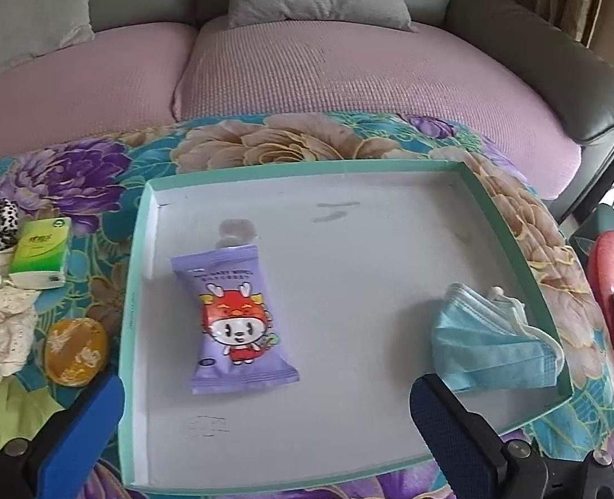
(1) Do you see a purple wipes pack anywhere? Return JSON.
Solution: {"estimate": true}
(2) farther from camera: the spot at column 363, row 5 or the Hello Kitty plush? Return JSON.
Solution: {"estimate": null}
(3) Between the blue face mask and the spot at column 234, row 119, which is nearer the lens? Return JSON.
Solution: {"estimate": "blue face mask"}
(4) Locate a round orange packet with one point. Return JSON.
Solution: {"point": [75, 352]}
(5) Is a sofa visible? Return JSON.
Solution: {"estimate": true}
